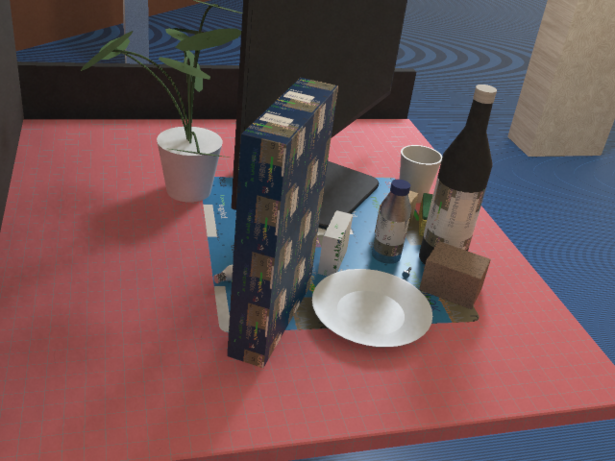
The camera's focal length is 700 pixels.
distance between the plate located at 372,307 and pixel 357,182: 14.4 inches.
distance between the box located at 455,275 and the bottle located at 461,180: 5.6 inches.
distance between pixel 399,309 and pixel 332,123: 11.9 inches.
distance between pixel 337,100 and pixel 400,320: 16.7 inches.
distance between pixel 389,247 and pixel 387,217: 2.1 inches.
